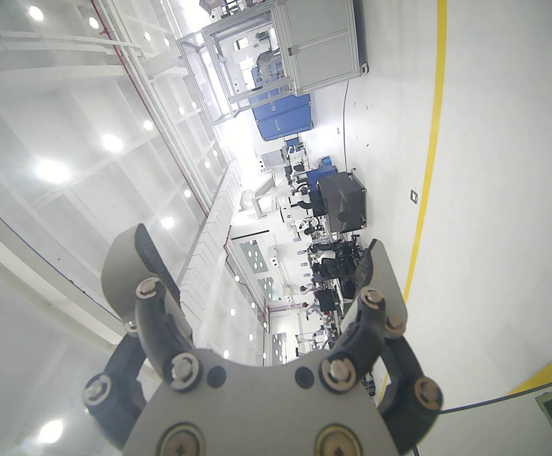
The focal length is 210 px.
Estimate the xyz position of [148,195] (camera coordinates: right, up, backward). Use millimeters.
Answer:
(-2715, 797, -4741)

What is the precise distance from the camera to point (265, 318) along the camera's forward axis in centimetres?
790.7

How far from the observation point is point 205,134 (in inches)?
280.33

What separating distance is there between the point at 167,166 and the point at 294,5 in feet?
15.909

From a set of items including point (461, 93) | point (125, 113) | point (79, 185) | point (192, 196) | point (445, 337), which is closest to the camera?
point (461, 93)

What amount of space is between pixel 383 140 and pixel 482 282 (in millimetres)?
1542

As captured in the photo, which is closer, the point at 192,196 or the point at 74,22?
the point at 74,22

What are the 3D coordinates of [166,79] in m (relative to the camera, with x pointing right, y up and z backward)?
(-2.822, 4.323, -5.709)

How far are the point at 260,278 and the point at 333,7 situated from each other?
706.3 centimetres

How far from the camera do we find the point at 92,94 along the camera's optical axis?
148.38 inches

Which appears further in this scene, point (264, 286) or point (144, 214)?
point (264, 286)

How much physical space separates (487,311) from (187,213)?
620.8cm

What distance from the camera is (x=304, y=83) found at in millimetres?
1959

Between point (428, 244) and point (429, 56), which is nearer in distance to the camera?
point (429, 56)

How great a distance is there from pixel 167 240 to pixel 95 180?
210.0 centimetres

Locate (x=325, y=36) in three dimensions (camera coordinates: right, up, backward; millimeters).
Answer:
(551, 1747, -1758)

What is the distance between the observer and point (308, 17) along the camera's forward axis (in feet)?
5.500

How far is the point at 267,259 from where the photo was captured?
7.309 meters

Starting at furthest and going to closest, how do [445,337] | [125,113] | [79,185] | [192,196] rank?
1. [192,196]
2. [125,113]
3. [79,185]
4. [445,337]

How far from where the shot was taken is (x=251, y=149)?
7612mm

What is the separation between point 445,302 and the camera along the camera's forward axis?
1.527 metres

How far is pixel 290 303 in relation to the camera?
7.653 metres

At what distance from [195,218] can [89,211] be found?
302.8cm
